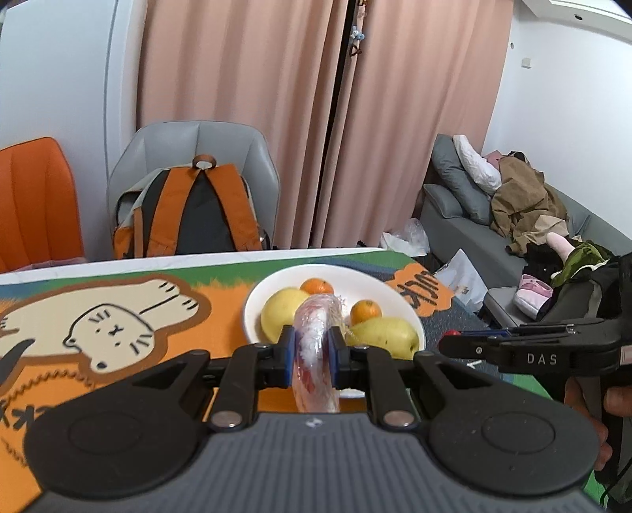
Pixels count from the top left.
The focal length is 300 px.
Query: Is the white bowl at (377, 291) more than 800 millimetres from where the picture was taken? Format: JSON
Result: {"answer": false}
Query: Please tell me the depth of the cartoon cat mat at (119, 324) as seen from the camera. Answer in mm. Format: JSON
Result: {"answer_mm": 297}
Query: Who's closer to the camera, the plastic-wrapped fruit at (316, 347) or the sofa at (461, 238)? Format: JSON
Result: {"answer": "plastic-wrapped fruit"}
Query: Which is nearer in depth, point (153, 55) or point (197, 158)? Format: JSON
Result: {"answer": "point (197, 158)"}
